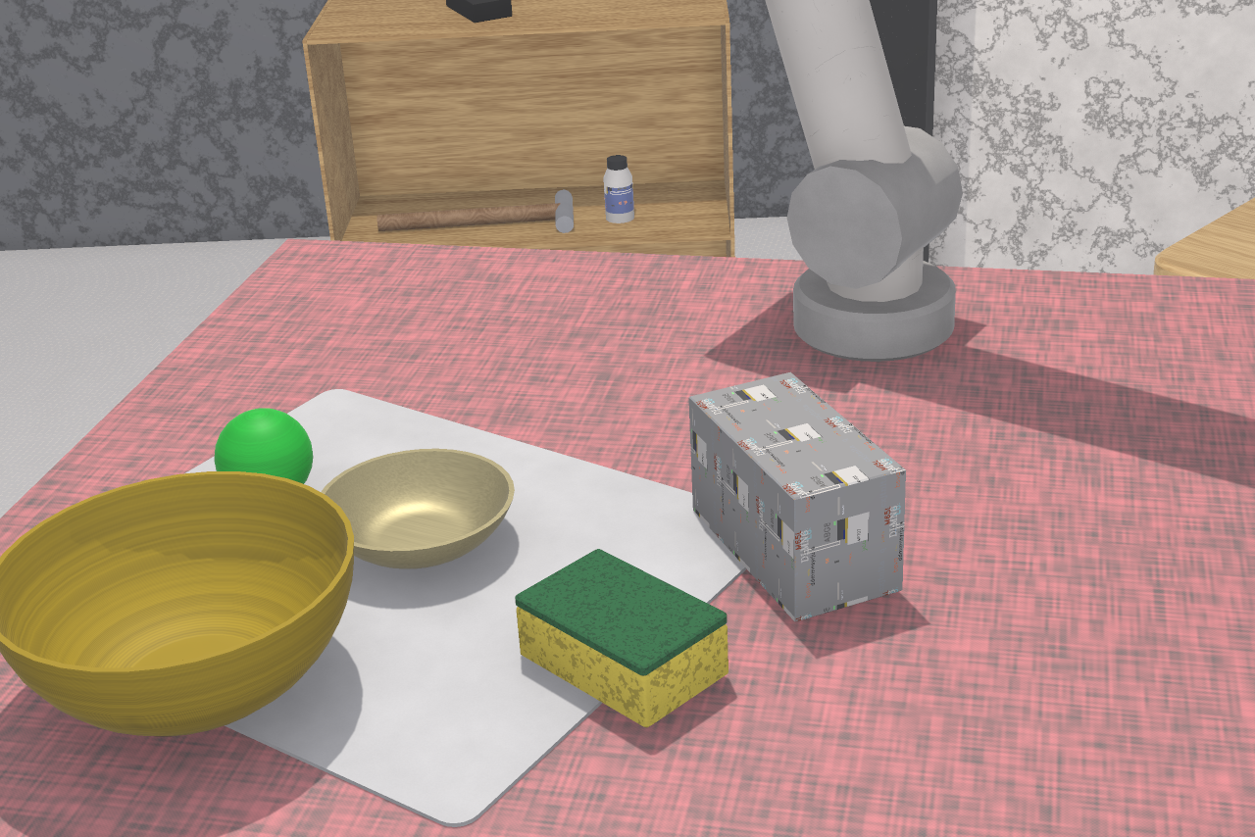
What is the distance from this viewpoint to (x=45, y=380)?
9.614 feet

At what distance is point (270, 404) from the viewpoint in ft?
3.736

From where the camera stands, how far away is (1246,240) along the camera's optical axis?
2.042 metres

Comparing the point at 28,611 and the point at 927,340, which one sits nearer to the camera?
the point at 28,611

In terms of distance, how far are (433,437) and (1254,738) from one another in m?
0.520

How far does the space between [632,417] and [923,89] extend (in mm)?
1376

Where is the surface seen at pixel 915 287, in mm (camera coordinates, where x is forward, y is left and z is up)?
(1157, -193, 88)

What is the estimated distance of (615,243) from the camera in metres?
2.506

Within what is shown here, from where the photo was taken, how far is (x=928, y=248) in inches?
102.46

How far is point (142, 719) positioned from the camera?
778 millimetres

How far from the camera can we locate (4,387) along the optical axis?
291.5 centimetres

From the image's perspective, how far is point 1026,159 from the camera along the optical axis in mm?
2531

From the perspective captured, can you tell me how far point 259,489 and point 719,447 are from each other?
0.802 ft

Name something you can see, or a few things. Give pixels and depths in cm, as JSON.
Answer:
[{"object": "bowl", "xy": [175, 600], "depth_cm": 90.6}, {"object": "box", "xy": [797, 495], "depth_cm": 85.3}]

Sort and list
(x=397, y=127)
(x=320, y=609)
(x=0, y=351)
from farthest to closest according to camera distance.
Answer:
(x=0, y=351)
(x=397, y=127)
(x=320, y=609)

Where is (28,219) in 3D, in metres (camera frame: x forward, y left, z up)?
(3.438, 1.194, 0.398)

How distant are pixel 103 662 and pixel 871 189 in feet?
1.790

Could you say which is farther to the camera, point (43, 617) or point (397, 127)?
point (397, 127)
